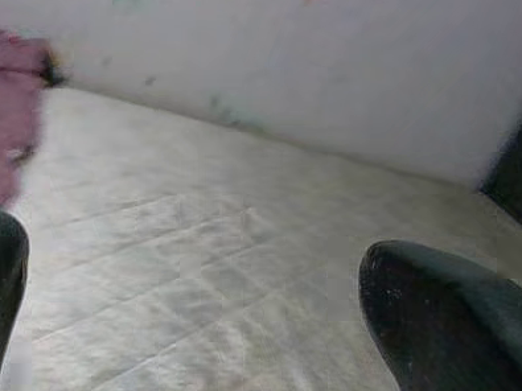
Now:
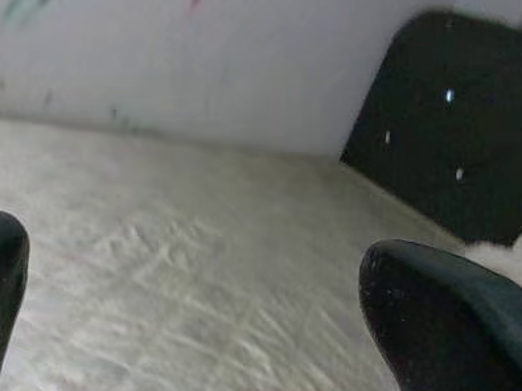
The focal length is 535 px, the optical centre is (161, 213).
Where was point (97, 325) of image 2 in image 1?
[80, 273]
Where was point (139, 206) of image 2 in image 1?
[194, 187]
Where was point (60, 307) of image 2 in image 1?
[55, 250]
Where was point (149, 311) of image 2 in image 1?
[143, 274]
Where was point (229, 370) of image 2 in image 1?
[193, 346]
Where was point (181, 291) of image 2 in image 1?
[189, 265]
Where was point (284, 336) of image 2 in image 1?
[283, 333]
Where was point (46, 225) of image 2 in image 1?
[88, 184]
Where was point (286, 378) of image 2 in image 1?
[258, 370]
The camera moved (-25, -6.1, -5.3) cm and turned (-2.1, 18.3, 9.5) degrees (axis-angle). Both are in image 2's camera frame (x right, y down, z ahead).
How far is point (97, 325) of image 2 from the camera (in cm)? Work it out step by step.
Same point in image 1: (80, 273)
Lens distortion: small
With the camera's turn undone = (80, 273) rotated by (2.1, -18.3, -9.5) degrees = (-98, 287)
Parallax in x = -98 - 97 = -195 px
Pixels from centre = -98 - 161 = -259 px
Depth = (focal length × move right - pixels from centre × move ahead) / parallax = (535 × (-25) - (-259) × (-5.3)) / (-195) = (-13375 - 1372.7) / (-195) = -14747.7 / (-195) = 75.6 cm
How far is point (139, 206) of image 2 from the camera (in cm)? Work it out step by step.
Same point in image 1: (194, 187)
Lens distortion: small
With the camera's turn undone = (194, 187) rotated by (2.1, -18.3, -9.5) degrees = (14, 175)
Parallax in x = 14 - 139 = -125 px
Pixels from centre = 14 - 161 = -147 px
Depth = (focal length × move right - pixels from centre × move ahead) / parallax = (535 × (-25) - (-147) × (-5.3)) / (-125) = (-13375 - 779.1) / (-125) = -14154.1 / (-125) = 113.2 cm
